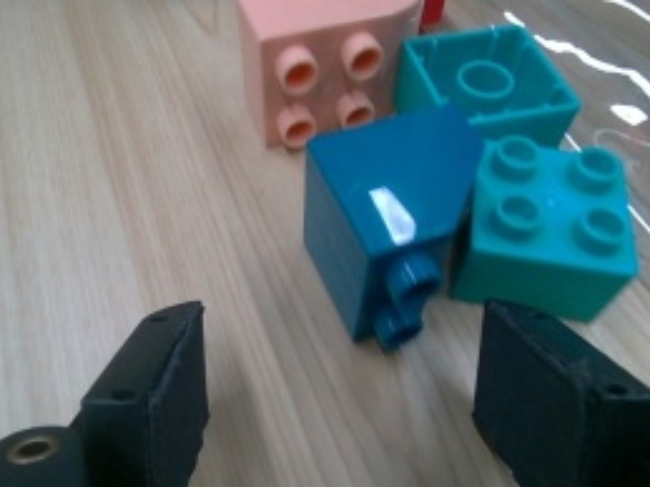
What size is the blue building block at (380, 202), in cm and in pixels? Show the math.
Real span ≈ 4.3 cm
Endpoints: (348, 326), (403, 115)
Span in the image = sqrt((403 - 348)^2 + (326 - 115)^2) = 218 px
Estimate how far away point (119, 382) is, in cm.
6.7
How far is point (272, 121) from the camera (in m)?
0.14
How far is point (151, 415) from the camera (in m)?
0.06
